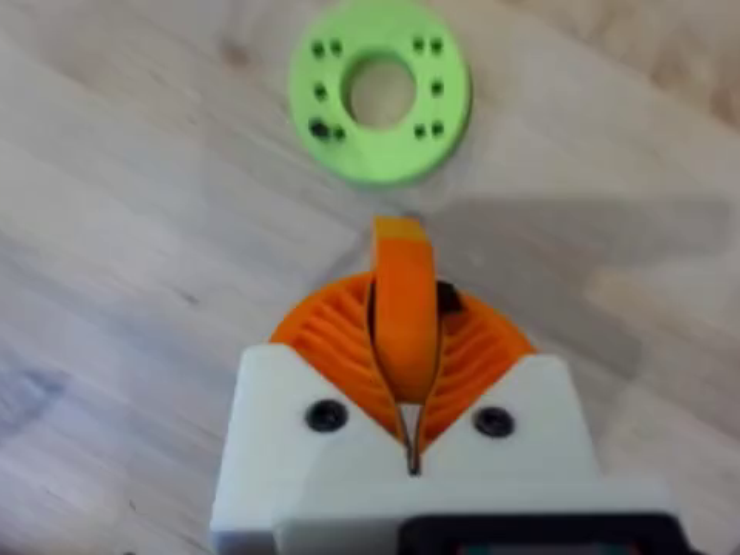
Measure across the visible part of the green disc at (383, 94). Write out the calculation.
Actual size: about 8.8 cm
Edges: (290, 94), (470, 94)
Size in the image = 470 - 290 = 180 px
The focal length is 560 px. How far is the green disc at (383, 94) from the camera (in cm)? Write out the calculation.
Depth = focal length * actual size / size in the image = 560 * 8.8 / 180 = 27.4 cm
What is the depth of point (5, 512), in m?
0.33
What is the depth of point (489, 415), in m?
0.14
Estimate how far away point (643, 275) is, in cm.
29.6
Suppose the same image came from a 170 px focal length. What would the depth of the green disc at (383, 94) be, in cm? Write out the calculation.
Depth = focal length * actual size / size in the image = 170 * 8.8 / 180 = 8.3 cm
